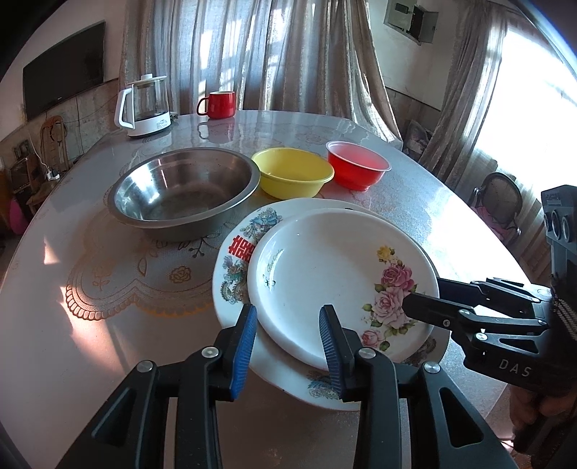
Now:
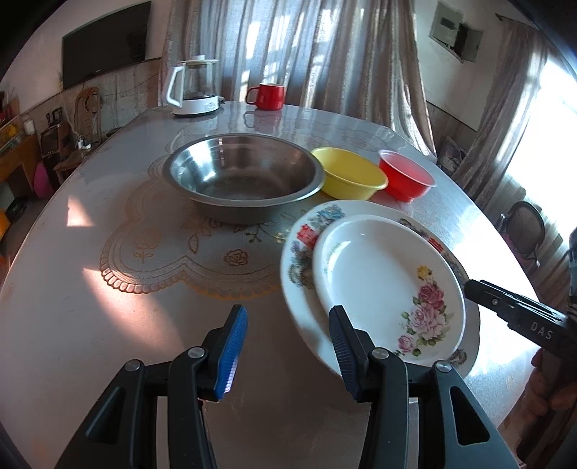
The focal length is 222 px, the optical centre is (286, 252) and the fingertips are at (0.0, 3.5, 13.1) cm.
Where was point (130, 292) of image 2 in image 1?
[91, 319]
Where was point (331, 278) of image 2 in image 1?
[273, 288]
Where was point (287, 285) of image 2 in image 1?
[220, 305]
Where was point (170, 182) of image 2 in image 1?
[114, 214]
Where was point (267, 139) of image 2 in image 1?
[207, 151]
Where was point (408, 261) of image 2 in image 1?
[357, 250]
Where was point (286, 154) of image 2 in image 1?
[225, 162]
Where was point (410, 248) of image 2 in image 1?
[357, 237]
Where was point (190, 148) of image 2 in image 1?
[131, 174]
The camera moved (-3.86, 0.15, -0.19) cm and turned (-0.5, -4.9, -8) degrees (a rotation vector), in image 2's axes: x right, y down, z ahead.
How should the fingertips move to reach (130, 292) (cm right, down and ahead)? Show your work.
In image 1: (91, 319)
Lens distortion: too large to triangulate
Depth ≈ 15.4 cm
Right of the camera ≈ -13.5 cm
Down from the camera ≈ 3.5 cm
From the fingertips = (right, down, depth) - fingertips = (-13.5, 3.5, 15.4) - (0.0, 3.5, 13.1) = (-13.5, 0.0, 2.3) cm
Between the fingers? no
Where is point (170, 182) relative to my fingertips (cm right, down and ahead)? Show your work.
In image 1: (114, 214)
Lens distortion: too large to triangulate
Depth ≈ 17.5 cm
Right of the camera ≈ -10.6 cm
Down from the camera ≈ -6.3 cm
From the fingertips = (right, down, depth) - fingertips = (-10.6, -6.3, 17.5) - (0.0, 3.5, 13.1) = (-10.6, -9.8, 4.4) cm
Between the fingers? no
